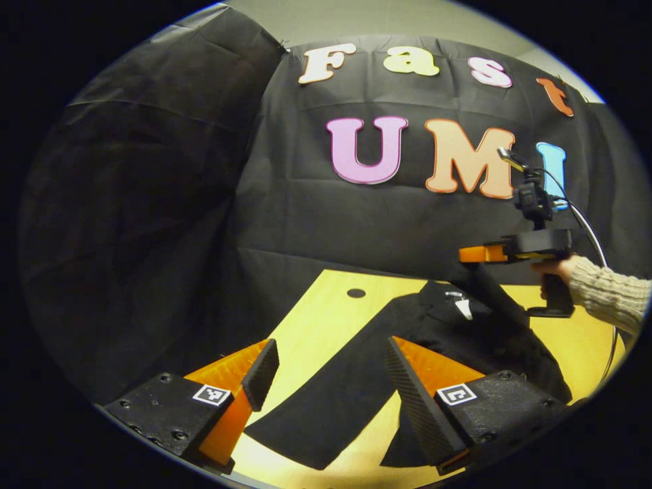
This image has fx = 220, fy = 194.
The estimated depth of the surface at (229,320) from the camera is 30.0 in.
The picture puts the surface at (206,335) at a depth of 23.8 in.
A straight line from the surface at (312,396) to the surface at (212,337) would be 22.7 in long.
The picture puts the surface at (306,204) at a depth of 32.1 in.
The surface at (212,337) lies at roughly 24.9 in from the camera.
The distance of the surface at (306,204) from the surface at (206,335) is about 26.4 in.
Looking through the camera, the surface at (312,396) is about 9.3 in away.
